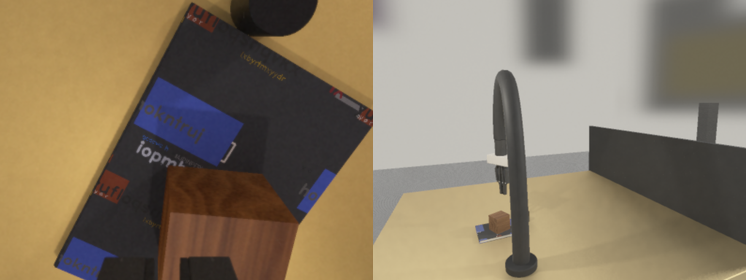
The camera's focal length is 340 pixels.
Checking: how far is the point at x=40, y=223 from my camera right now in inches? No need to be exact. Number only.
8
Judging from the image, how far is the cylinder @ x=276, y=1 from the cube @ x=225, y=229 in inches? No need to be exact. Number only.
4
nearer the camera? the book @ x=216, y=127 or the cube @ x=225, y=229
cube
Are the camera and the cylinder @ x=276, y=1 more than 4 in apart? Return a boolean.
True
Is the point at x=10, y=165 nearer than 6 in to the camera or not? Return a boolean.
False
what is distance of the point at x=83, y=267 to the camera
Answer in inches. No need to be exact. Number only.
8
Estimate the camera's range to the point at x=182, y=222. Answer in inches. No need to be exact. Number only.
6
